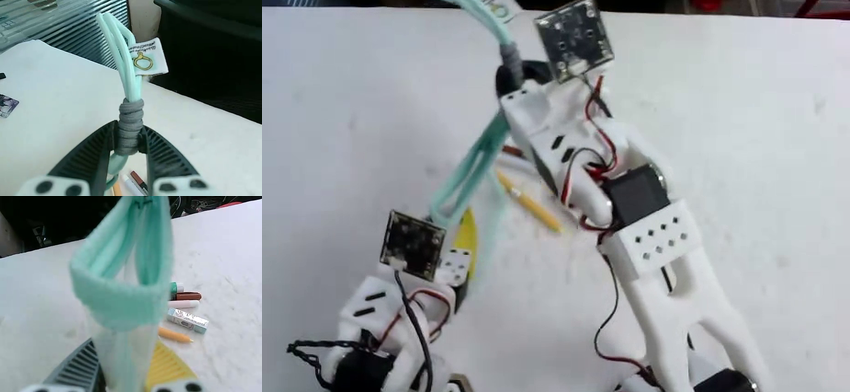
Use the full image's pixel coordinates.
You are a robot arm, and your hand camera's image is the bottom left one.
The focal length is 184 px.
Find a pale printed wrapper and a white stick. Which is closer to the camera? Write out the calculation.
Pale printed wrapper: pixel (187, 320), depth: about 27.3 cm
White stick: pixel (183, 303), depth: about 31.1 cm
Depths: 27.3 < 31.1
Closer: pale printed wrapper
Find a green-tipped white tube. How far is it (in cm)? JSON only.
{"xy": [177, 287], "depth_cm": 32.6}
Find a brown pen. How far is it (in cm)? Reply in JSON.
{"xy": [187, 296], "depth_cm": 31.6}
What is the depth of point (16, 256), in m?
0.441
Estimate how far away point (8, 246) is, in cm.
124.4
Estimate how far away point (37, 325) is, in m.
0.304
